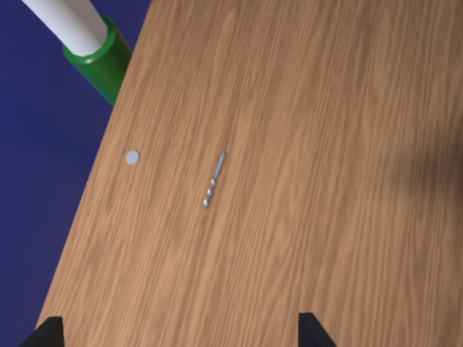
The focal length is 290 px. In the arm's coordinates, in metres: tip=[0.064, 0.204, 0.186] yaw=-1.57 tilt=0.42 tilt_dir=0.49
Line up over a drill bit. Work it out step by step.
Drill bit: at (214, 179)
Going straight down, the gripper lands at: (243, 293)
Gap right in the image ≈ -0.028 m
Gap up in the image ≈ 0.128 m
Image right, in the arm's axes = (cos(yaw), sin(yaw)) = (cos(-1.57), sin(-1.57)) = (0.001, -1.000)
Image up, in the arm's axes = (-sin(yaw), cos(yaw)) = (1.000, 0.001)
Move = gap right * image right + gap up * image up = -0.028 * (0.001, -1.000) + 0.128 * (1.000, 0.001) = (0.128, 0.028) m
Target = tip + move = (0.064, 0.204) + (0.128, 0.028) = (0.192, 0.232) m
Distance to move = sqrt(0.128^2 + 0.028^2) = 0.131 m
Lined up before moving (within 0.02 m)? 0.131 >= 0.02, so no
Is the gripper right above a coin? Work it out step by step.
Coin: at (132, 157)
Going straight down, the gripper lands at: (243, 293)
Gap right in the image ≈ -0.137 m
Gap up in the image ≈ 0.168 m
Image right, in the arm's axes = (cos(yaw), sin(yaw)) = (cos(-1.57), sin(-1.57)) = (0.001, -1.000)
Image up, in the arm's axes = (-sin(yaw), cos(yaw)) = (1.000, 0.001)
Move = gap right * image right + gap up * image up = -0.137 * (0.001, -1.000) + 0.168 * (1.000, 0.001) = (0.168, 0.137) m
Target = tip + move = (0.064, 0.204) + (0.168, 0.137) = (0.232, 0.341) m
Distance to move = sqrt(0.168^2 + 0.137^2) = 0.217 m
Lined up (within 0.02 m)? 0.217 >= 0.02, so no
